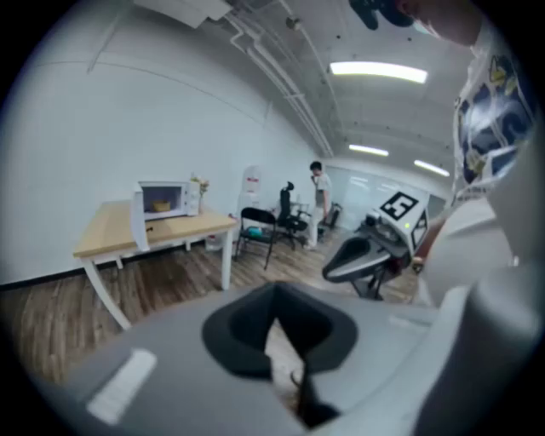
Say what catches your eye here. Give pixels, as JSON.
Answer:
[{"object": "container", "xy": [159, 204]}]

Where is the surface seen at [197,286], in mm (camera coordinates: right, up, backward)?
(-777, -695, -1112)

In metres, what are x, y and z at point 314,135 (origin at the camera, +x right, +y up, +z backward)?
(1.264, 2.586, -3.483)

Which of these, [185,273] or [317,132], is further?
[317,132]

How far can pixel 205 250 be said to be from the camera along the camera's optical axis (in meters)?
1.73

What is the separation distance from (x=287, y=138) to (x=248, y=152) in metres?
1.49

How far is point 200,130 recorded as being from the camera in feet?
4.28

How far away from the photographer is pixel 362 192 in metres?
4.86

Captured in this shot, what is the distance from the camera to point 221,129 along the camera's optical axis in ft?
5.04

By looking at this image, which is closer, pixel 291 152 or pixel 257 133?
pixel 257 133

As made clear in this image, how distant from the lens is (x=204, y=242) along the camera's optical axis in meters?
1.95

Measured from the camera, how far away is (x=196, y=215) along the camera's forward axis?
89.7cm

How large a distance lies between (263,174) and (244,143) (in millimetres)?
841

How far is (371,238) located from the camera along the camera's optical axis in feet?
0.62

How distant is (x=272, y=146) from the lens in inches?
103.00

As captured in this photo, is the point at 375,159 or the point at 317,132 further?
the point at 375,159

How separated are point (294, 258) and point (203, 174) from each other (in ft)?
6.20

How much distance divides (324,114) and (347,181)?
3.07 meters
